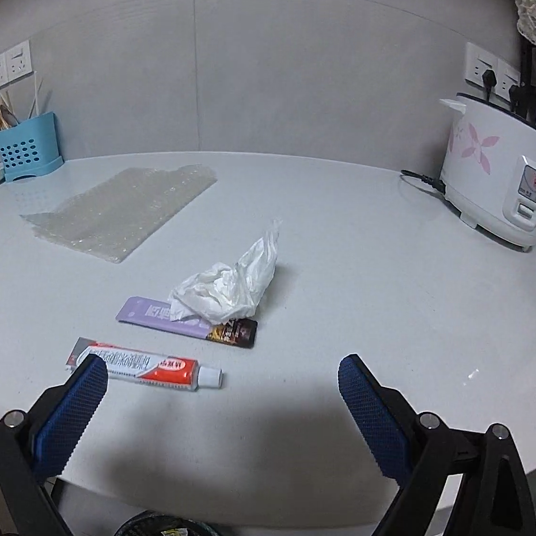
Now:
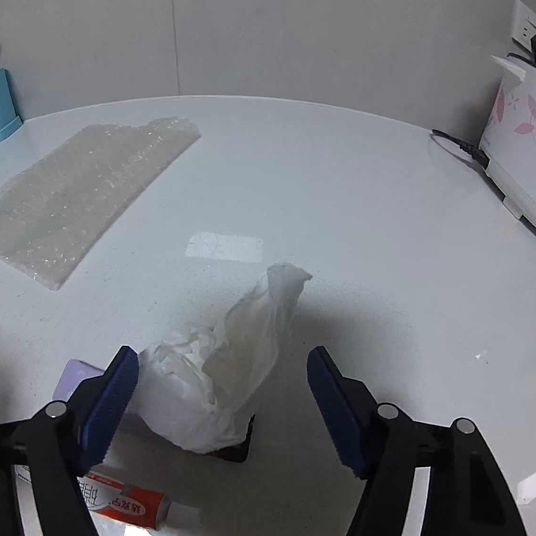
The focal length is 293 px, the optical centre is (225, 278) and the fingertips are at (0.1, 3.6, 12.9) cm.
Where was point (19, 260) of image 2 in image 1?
[84, 246]
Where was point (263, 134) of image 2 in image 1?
[266, 178]
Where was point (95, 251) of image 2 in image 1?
[143, 247]
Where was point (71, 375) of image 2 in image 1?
[132, 304]
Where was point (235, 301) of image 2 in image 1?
[244, 255]
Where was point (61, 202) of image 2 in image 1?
[112, 215]
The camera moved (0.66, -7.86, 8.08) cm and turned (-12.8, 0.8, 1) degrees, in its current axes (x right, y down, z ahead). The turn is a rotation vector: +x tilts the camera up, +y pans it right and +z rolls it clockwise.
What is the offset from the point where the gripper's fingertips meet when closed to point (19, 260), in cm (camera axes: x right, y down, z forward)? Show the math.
In image 1: (84, 246)
Lens distortion: large, but it mostly cancels out here
Corrected for the turn = (84, 246) rotated by (12.8, -0.8, -1) degrees = (70, 179)
Parallax in y = 179 - 260 = -81 px
Pixels from centre = 179 - 278 = -99 px
Depth = (focal length * move down - pixels from centre * move ahead) / parallax = (293 * (-7.86) - (-99) * 8.08) / (-81) = (-2302.98 - (-799.92)) / (-81) = -1503.06 / (-81) = 18.6 cm
Right of the camera ≈ -16.0 cm
Down from the camera ≈ -1.4 cm
Offset = (right, down, depth) - fingertips = (-16.0, -1.4, 18.6) - (0.1, 3.6, 12.9) = (-16.1, -5.0, 5.7) cm
Would the fingertips close on that exact spot? no
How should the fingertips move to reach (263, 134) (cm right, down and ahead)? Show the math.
In image 1: (266, 178)
Lens distortion: too large to triangulate
Depth by eye ≈ 29.1 cm
Right of the camera ≈ 4.1 cm
Down from the camera ≈ -15.8 cm
Offset = (right, down, depth) - fingertips = (4.1, -15.8, 29.1) - (0.1, 3.6, 12.9) = (4.0, -19.4, 16.2) cm
Would the fingertips close on that exact spot? no
